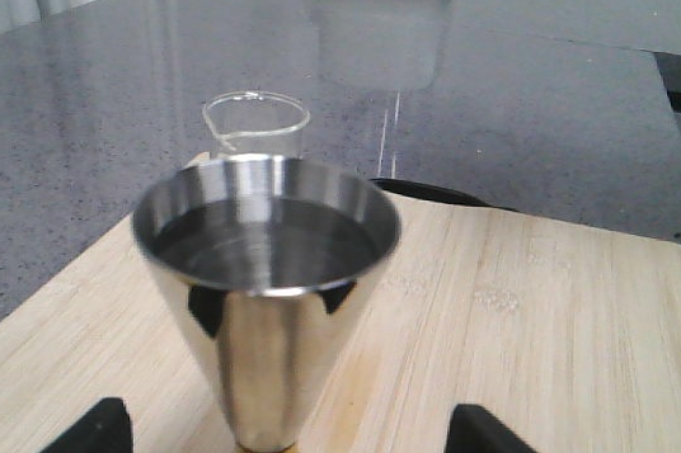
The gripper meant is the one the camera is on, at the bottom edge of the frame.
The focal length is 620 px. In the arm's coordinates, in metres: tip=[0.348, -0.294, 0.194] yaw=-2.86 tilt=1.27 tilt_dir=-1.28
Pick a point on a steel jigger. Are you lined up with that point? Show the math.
Steel jigger: pixel (268, 355)
Spot straight below the gripper: (290, 444)
Gap right in the image ≈ -0.004 m
Gap up in the image ≈ 0.003 m
Image right, in the arm's axes = (cos(yaw), sin(yaw)) = (cos(-2.86), sin(-2.86)) = (-0.961, -0.278)
Image up, in the arm's axes = (-sin(yaw), cos(yaw)) = (0.278, -0.961)
Move = gap right · image right + gap up · image up = -0.004 · (-0.961, -0.278) + 0.003 · (0.278, -0.961) = (0.005, -0.002) m
Goal = tip + move = (0.348, -0.294) + (0.005, -0.002) = (0.353, -0.296) m
Distance to move = √(0.005² + (-0.002)²) = 0.005 m
Lined up (within 0.02 m)? 0.005 < 0.02, so yes
